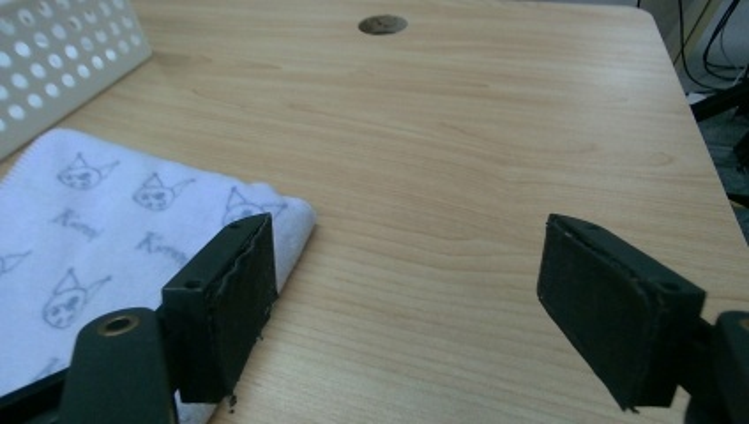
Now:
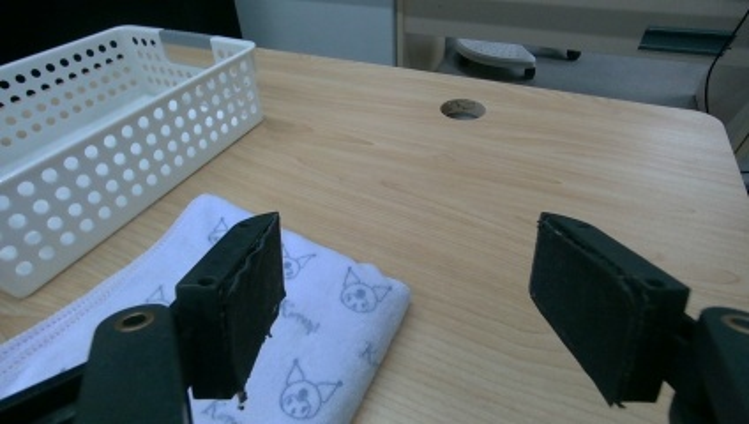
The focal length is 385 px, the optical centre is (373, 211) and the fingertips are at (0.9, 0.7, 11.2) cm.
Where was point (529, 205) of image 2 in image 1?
[454, 111]
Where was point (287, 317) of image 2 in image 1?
[153, 251]
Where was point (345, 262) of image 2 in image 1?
[230, 183]
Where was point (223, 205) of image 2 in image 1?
[82, 140]
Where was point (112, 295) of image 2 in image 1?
out of view
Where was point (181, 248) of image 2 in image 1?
[23, 192]
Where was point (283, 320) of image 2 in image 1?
[149, 256]
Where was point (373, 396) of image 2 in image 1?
[271, 332]
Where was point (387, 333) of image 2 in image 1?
[283, 256]
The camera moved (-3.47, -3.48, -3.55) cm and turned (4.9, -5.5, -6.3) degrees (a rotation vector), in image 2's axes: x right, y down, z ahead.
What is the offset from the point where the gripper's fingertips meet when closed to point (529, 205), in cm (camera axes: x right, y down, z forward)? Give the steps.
Match in image 1: (454, 111)
Lens distortion: small
Without the rotation = (454, 111) rotated by (-4.9, 5.5, 6.3) degrees = (501, 155)
Parallax in y = 155 - 205 = -50 px
Pixels from centre = 155 - 211 = -56 px
Depth = (focal length * move down - pixels from centre * move ahead) / parallax = (385 * (-3.48) - (-56) * (-3.55)) / (-50) = (-1339.8 - 198.8) / (-50) = -1538.6 / (-50) = 30.8 cm
Right of the camera = (x - centre x) * depth / focal length = (529 - 373) * 30.8 / 385 = 12.5 cm
Down from the camera = (y - centre y) * depth / focal length = (205 - 211) * 30.8 / 385 = -0.5 cm
Offset = (right, down, depth) - fingertips = (12.5, -0.5, 30.8) - (0.9, 0.7, 11.2) = (11.6, -1.2, 19.6) cm
Between the fingers? no
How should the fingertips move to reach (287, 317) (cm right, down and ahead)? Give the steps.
Match in image 1: (153, 251)
Lens distortion: small
Without the rotation = (153, 251) rotated by (-4.9, 5.5, 6.3) degrees = (193, 260)
Parallax in x = 193 - 287 = -94 px
Pixels from centre = 193 - 373 = -180 px
Depth = (focal length * move right - pixels from centre * move ahead) / parallax = (385 * (-3.47) - (-180) * (-3.55)) / (-94) = (-1335.95 - 639) / (-94) = -1974.95 / (-94) = 21.0 cm
Right of the camera = (x - centre x) * depth / focal length = (287 - 373) * 21.0 / 385 = -4.7 cm
Down from the camera = (y - centre y) * depth / focal length = (317 - 211) * 21.0 / 385 = 5.8 cm
Offset = (right, down, depth) - fingertips = (-4.7, 5.8, 21.0) - (0.9, 0.7, 11.2) = (-5.6, 5.1, 9.8) cm
Between the fingers? no
